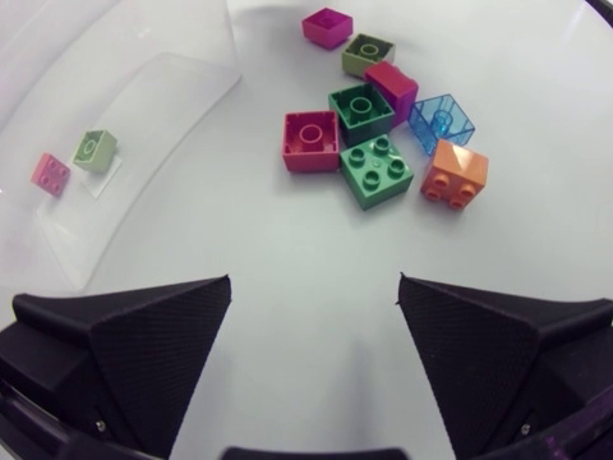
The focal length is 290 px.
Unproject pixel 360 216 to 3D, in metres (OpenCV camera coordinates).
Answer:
(0.031, -0.008, 0.165)

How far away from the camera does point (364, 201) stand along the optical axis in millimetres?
156

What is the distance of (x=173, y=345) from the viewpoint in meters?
0.069

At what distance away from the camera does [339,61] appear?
206 mm

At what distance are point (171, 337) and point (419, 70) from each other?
0.238 metres

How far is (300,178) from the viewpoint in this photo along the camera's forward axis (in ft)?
0.581

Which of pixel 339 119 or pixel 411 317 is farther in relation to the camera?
pixel 339 119

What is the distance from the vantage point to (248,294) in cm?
15.9

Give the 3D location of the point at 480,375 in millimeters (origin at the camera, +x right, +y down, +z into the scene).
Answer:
(41, 36, 54)

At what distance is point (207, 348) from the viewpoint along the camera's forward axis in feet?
0.297

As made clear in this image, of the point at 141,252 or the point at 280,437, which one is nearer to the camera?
the point at 280,437

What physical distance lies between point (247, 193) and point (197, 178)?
0.041m

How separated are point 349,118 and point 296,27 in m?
0.137

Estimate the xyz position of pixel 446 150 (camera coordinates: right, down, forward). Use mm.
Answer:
(76, -42, 139)

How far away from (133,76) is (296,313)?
17.9 centimetres

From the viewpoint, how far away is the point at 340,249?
16.1 centimetres

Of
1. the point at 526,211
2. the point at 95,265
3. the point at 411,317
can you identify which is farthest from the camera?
the point at 95,265

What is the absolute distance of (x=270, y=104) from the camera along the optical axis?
199 millimetres

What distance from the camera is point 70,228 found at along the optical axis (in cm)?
18.8

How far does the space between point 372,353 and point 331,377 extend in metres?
0.025

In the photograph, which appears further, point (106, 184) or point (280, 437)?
point (106, 184)

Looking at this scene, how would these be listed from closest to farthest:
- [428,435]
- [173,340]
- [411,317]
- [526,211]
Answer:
[173,340], [411,317], [428,435], [526,211]

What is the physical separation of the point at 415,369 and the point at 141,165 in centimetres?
23.1
